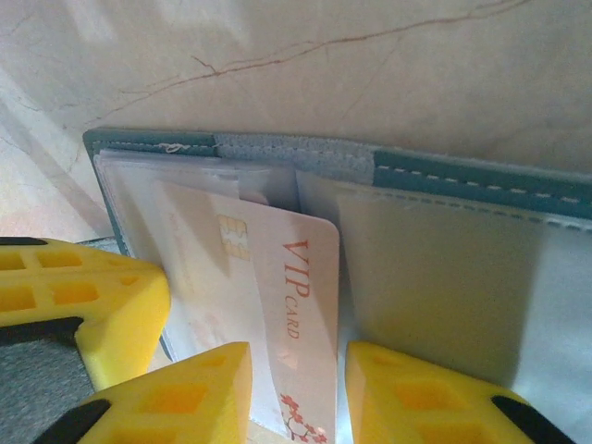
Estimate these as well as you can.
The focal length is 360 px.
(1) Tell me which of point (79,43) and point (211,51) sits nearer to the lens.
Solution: point (211,51)
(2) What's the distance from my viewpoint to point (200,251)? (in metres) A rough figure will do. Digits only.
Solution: 0.10
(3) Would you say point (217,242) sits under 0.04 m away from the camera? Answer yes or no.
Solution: No.
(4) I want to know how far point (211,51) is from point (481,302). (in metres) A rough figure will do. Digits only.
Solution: 0.08
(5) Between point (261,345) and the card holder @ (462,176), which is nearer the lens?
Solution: card holder @ (462,176)
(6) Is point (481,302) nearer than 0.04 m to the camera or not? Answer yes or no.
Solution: No.
